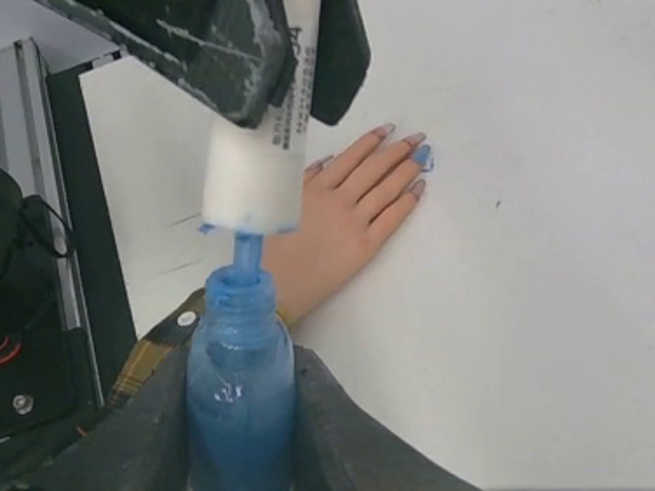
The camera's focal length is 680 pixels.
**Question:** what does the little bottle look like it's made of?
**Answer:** It looks like clear glass or plastic.

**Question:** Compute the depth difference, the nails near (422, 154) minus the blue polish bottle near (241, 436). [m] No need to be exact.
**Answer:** 0.41 m

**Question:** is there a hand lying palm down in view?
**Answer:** Yes, a hand is resting palm down with its fingers spread.

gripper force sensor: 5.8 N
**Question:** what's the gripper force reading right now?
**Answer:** 5.8 N

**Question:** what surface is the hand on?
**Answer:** a plain white tabletop

